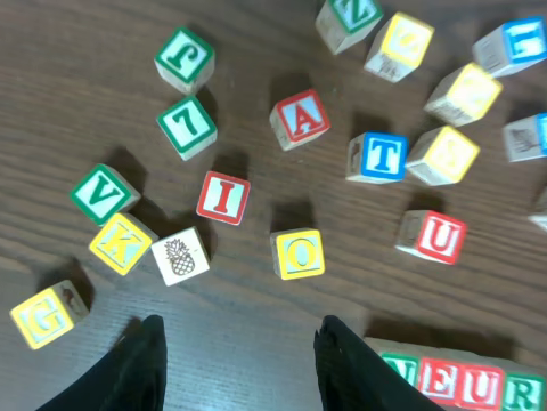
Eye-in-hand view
Prompt: Splitting the image with a vertical line between the pineapple-picture cube at column 179, row 250 and the yellow-faced cube at column 298, row 255, is the yellow-faced cube at column 298, row 255 in the left or right part?
(A) left (B) right
Response: B

Prompt: If the yellow cube at column 442, row 155 and the pineapple-picture cube at column 179, row 250 traded places, would the pineapple-picture cube at column 179, row 250 end up to the right or left of the yellow cube at column 442, row 155?
(A) left (B) right
Response: B

Prompt: If the robot visits the yellow cube at column 442, row 155 first and then the yellow-faced cube at column 298, row 255, which way does it travel between them, right or left?
(A) left (B) right
Response: A

Prompt: Rejecting the object shown lower in the frame, which of the yellow cube at column 442, row 155 or the yellow-faced cube at column 298, row 255 would be chosen?
(A) the yellow-faced cube (B) the yellow cube
Response: B

Prompt: Compared with the yellow-faced cube at column 298, row 255, does the yellow cube at column 442, row 155 have more room between it and the photo's top edge?
(A) no (B) yes
Response: A

